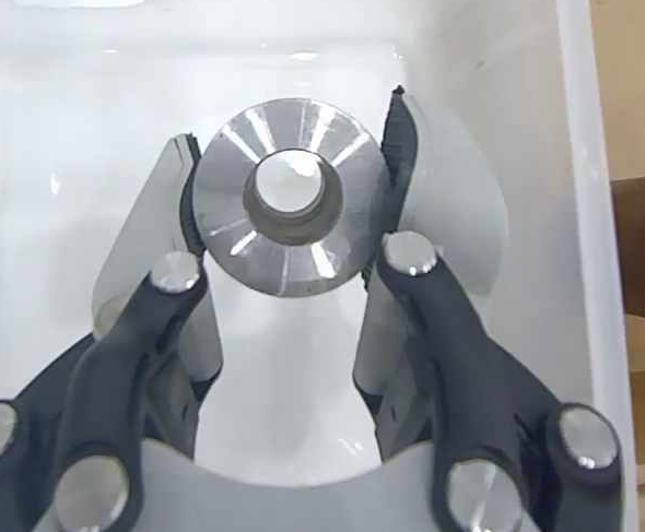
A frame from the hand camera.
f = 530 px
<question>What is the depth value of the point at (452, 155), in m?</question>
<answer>0.104 metres or so.</answer>
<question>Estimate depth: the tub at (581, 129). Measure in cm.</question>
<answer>Looks like 11.5 centimetres.</answer>
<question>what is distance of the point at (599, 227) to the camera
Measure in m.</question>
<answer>Roughly 0.117 metres.</answer>
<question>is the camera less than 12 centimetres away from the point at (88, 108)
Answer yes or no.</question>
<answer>no</answer>
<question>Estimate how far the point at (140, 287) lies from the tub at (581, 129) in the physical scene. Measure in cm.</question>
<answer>It comes to 9.8 centimetres.</answer>
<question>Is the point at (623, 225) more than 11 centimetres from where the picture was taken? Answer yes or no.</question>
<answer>yes</answer>
